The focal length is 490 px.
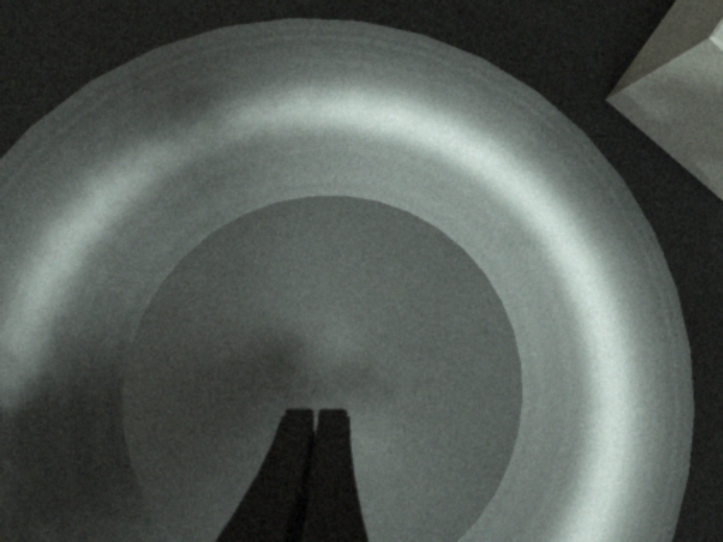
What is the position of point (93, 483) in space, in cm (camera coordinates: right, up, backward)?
(-8.0, -6.3, -14.6)

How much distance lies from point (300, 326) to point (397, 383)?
0.04 meters

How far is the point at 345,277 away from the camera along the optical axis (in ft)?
0.54

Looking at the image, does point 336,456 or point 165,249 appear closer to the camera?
point 336,456

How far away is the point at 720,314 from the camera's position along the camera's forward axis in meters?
0.19

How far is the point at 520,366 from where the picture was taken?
172 mm

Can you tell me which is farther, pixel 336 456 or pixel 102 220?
pixel 102 220

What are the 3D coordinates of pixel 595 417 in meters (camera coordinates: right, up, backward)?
(0.079, -0.050, -0.166)

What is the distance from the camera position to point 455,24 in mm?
178

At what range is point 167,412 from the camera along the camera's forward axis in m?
0.15

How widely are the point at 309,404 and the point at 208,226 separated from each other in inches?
2.61

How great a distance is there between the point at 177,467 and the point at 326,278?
0.248 ft

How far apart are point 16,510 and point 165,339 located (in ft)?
0.19

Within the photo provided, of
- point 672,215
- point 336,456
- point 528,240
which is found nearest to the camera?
point 336,456

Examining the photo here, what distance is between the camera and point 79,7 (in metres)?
0.16

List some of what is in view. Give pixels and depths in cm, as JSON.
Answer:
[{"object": "plate", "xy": [332, 285], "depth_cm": 16.3}]

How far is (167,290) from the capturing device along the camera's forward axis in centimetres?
15.5

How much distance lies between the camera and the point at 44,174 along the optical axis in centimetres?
13.5
